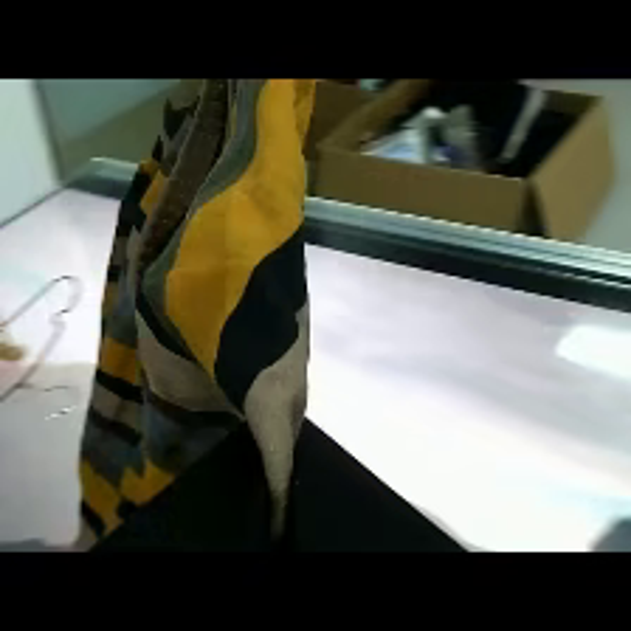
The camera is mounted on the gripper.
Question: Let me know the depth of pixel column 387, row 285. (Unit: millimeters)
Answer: 960

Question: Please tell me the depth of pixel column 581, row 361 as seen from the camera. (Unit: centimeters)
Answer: 79.8

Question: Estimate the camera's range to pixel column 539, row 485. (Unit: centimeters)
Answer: 66.9

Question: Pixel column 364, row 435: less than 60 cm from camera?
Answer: Nope.

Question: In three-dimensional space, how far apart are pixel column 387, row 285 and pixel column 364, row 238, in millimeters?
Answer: 141

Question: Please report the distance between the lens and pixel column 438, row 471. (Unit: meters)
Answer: 0.696

